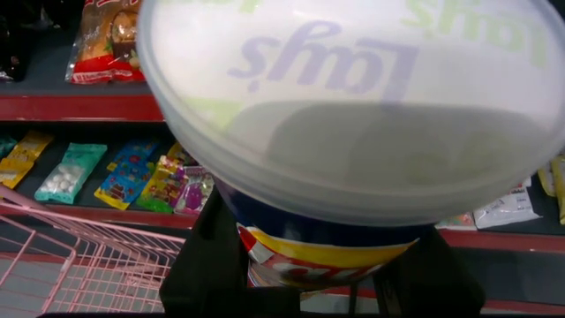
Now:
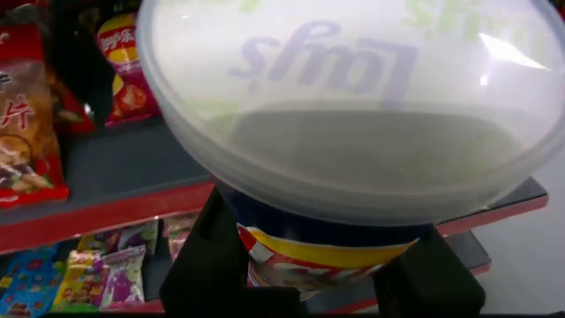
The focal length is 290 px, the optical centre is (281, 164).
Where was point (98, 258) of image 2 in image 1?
[181, 167]
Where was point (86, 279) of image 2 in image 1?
[169, 182]
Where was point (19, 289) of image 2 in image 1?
[120, 174]
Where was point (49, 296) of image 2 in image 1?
[139, 187]
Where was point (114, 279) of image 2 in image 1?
[188, 189]
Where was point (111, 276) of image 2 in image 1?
[188, 185]
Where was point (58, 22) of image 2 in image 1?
out of view
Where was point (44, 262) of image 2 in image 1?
[141, 160]
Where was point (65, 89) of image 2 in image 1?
out of view
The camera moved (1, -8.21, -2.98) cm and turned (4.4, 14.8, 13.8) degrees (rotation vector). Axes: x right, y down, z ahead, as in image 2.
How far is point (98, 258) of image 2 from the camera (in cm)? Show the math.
In image 1: (181, 167)
Lens distortion: small
Corrected for the turn = (181, 167) rotated by (-4.4, -14.8, -13.8) degrees = (94, 228)
Disparity in y = 228 - 258 = -30 px
Pixels from centre = 228 - 164 = 64 px
Depth = (focal length × move down - pixels from centre × move ahead) / disparity = (290 × (-8.21) - 64 × (-2.98)) / (-30) = (-2380.9 - (-190.72)) / (-30) = -2190.18 / (-30) = 73.0 cm
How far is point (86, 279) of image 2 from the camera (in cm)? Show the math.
In image 1: (169, 182)
Lens distortion: small
Corrected for the turn = (169, 182) rotated by (-4.4, -14.8, -13.8) degrees = (82, 249)
Disparity in y = 249 - 279 = -30 px
Pixels from centre = 249 - 164 = 85 px
Depth = (focal length × move down - pixels from centre × move ahead) / disparity = (290 × (-8.21) - 85 × (-2.98)) / (-30) = (-2380.9 - (-253.3)) / (-30) = -2127.6 / (-30) = 70.9 cm
